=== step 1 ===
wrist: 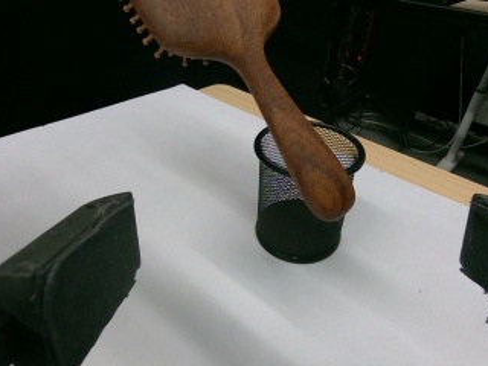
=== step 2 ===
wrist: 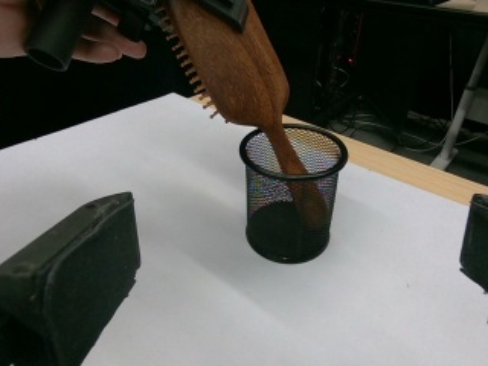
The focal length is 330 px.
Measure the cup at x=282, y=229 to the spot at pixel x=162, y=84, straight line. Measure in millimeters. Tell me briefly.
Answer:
Approximately 663 millimetres.
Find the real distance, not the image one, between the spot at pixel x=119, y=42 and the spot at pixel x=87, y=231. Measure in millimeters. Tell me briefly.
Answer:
Best guess: 259 millimetres.
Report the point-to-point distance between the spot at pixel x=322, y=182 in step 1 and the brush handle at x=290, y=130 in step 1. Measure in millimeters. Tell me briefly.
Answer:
That's roughly 32 millimetres.
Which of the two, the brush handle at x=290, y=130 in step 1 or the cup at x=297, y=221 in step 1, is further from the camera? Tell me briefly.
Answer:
The cup is further.
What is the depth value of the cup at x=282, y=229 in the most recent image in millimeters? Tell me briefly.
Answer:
Approximately 280 millimetres.
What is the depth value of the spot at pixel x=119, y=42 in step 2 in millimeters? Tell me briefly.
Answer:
The spot at pixel x=119, y=42 in step 2 sits about 281 millimetres away.
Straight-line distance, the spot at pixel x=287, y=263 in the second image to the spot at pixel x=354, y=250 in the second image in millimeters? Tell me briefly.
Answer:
I get 67 millimetres.
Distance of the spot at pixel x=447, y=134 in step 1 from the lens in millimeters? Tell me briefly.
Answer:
Maybe 1787 millimetres.
